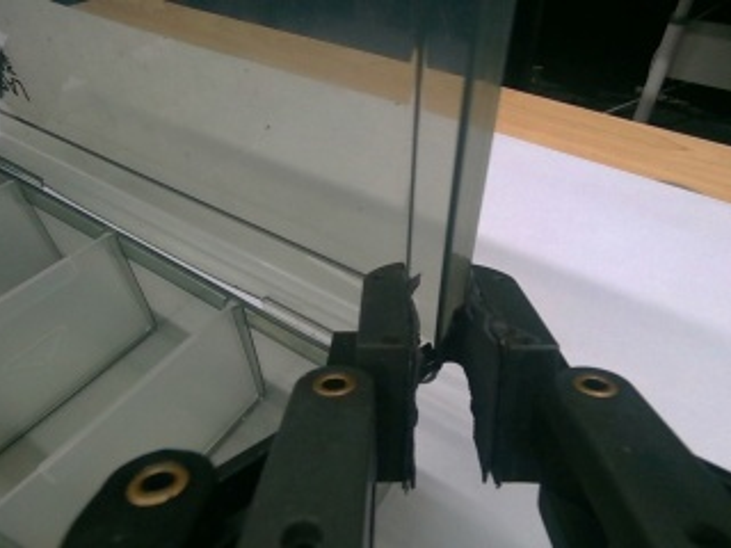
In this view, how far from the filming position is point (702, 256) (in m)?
0.191

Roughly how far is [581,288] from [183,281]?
137mm

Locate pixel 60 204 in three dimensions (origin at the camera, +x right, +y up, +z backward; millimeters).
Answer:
(-95, 22, -159)

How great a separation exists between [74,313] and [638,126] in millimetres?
321

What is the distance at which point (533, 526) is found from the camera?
0.123 meters

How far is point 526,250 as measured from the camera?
196 mm

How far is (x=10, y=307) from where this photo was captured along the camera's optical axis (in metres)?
0.127

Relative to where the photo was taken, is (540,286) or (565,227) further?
(565,227)

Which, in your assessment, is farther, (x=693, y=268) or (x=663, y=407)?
(x=693, y=268)

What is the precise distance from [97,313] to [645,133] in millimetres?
311

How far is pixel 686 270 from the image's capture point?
18.7 centimetres

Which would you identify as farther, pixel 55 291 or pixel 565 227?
pixel 565 227

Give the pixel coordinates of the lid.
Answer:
(252, 147)

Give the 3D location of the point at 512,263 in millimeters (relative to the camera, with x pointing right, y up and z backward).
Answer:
(58, 4, -191)

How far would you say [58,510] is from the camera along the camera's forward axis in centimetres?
8.6

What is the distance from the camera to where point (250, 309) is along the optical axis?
115mm

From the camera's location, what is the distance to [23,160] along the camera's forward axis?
0.556ft

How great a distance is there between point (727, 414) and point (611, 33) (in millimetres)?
1646
